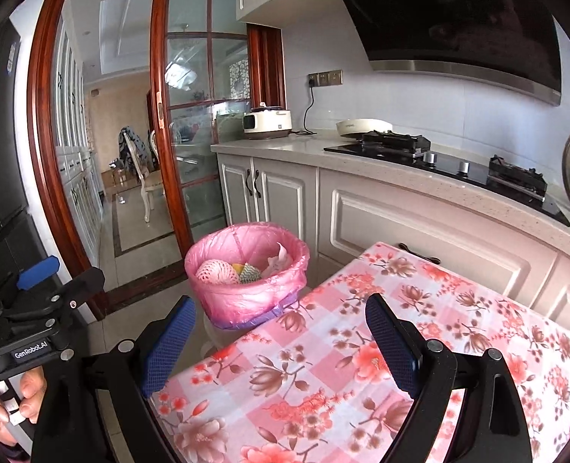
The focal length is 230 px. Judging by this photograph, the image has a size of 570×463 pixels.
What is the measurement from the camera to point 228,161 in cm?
116.8

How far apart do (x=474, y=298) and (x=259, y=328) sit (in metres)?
0.454

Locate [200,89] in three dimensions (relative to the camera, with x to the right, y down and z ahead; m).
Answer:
(-0.521, -0.893, 1.196)

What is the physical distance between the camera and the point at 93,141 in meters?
3.400

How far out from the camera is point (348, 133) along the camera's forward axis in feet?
2.917

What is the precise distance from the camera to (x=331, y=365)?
0.299 metres

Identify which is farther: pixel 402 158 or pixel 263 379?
pixel 402 158

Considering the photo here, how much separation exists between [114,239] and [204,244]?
223.0cm

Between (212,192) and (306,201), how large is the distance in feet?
2.981

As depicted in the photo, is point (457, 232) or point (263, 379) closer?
point (263, 379)

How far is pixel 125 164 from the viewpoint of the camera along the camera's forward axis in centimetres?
213.0

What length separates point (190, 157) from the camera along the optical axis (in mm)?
1331

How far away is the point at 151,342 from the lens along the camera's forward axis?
2.96 inches

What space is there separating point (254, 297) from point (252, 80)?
1.512 meters

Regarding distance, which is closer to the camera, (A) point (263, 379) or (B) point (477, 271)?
(A) point (263, 379)

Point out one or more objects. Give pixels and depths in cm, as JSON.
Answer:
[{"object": "crinkled pink bag", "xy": [248, 289], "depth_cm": 35.5}]

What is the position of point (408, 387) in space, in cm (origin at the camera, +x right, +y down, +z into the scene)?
(4.7, 5.9, 6.5)

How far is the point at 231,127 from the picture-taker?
1441 mm
